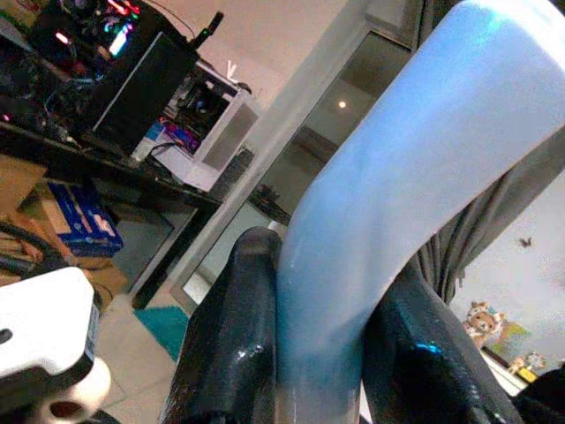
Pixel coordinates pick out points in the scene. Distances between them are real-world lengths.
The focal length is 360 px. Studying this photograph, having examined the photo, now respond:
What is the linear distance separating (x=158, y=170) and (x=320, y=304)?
124.3 centimetres

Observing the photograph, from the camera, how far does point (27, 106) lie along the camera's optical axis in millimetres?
858

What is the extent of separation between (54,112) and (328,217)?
103.8cm

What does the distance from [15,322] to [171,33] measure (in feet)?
3.153

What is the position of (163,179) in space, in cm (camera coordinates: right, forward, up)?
(-39.2, 118.0, 9.2)

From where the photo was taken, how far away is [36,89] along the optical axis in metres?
0.892

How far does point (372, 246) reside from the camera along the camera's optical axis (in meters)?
0.061

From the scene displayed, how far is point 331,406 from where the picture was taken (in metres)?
0.075

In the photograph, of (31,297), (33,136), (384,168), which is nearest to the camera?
(384,168)

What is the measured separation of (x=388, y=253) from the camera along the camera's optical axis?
6.2cm

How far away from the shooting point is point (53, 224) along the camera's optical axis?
965mm

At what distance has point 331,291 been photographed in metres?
0.064

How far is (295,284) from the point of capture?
6.6 cm

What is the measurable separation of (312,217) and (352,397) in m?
0.041

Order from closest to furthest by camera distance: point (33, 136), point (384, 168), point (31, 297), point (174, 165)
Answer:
point (384, 168), point (31, 297), point (33, 136), point (174, 165)

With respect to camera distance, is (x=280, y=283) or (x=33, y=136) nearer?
(x=280, y=283)

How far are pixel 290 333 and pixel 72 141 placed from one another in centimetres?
98.8

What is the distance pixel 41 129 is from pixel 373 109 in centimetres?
97.3

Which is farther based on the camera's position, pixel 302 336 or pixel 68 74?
pixel 68 74

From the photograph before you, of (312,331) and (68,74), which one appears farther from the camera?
(68,74)

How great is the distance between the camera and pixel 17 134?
78.2 centimetres

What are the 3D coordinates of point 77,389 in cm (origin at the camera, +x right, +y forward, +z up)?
(-8.1, 14.2, -7.2)

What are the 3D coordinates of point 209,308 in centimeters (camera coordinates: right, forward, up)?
(-1.3, 6.1, -1.7)
